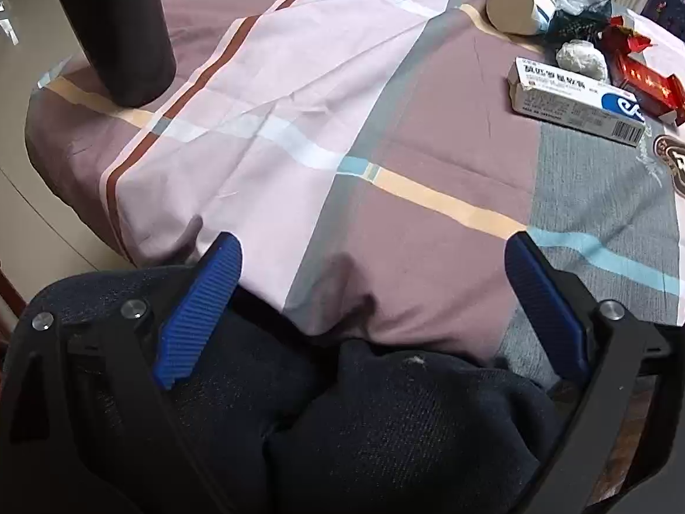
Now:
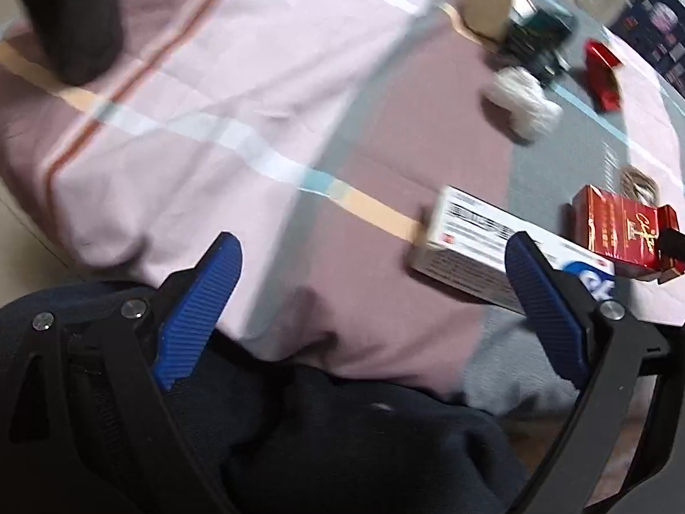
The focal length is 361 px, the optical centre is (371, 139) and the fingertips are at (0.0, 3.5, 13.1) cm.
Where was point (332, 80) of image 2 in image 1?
[361, 79]
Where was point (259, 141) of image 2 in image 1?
[297, 135]
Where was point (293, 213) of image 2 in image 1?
[329, 193]
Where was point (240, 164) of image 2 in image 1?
[280, 154]
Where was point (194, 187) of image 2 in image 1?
[241, 175]
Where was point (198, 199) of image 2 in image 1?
[245, 185]
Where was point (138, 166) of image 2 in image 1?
[191, 164]
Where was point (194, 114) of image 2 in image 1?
[238, 118]
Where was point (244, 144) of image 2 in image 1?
[283, 135]
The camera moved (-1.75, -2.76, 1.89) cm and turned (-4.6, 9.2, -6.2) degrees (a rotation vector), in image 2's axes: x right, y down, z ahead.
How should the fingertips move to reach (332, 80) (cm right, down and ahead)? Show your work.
Match in image 1: (361, 79)
Lens distortion: small
Corrected for the turn = (361, 79) rotated by (4.6, -9.2, 6.2) degrees = (310, 44)
Shift in y = 44 − 80 = -36 px
Pixels from centre = 44 − 139 = -95 px
Depth = (focal length × move down − pixels from centre × move ahead) / shift = (361 × (-2.76) − (-95) × 1.89) / (-36) = (-996.36 − (-179.55)) / (-36) = -816.81 / (-36) = 22.7 cm
Right of the camera = (x − centre x) × depth / focal length = (332 − 371) × 22.7 / 361 = -2.5 cm
Down from the camera = (y − centre y) × depth / focal length = (80 − 139) × 22.7 / 361 = -3.7 cm
Offset = (right, down, depth) − fingertips = (-2.5, -3.7, 22.7) − (0.0, 3.5, 13.1) = (-2.5, -7.2, 9.6) cm
Is that point where the fingertips would close? no
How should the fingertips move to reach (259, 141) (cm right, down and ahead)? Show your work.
Match in image 1: (297, 135)
Lens distortion: small
Corrected for the turn = (297, 135) rotated by (4.6, -9.2, 6.2) degrees = (236, 93)
Shift in y = 93 − 141 = -48 px
Pixels from centre = 93 − 139 = -46 px
Depth = (focal length × move down − pixels from centre × move ahead) / shift = (361 × (-2.76) − (-46) × 1.89) / (-48) = (-996.36 − (-86.94)) / (-48) = -909.42 / (-48) = 18.9 cm
Right of the camera ≈ -6.1 cm
Down from the camera ≈ 0.1 cm
Offset = (right, down, depth) − fingertips = (-6.1, 0.1, 18.9) − (0.0, 3.5, 13.1) = (-6.1, -3.4, 5.8) cm
Is that point where the fingertips would close? no
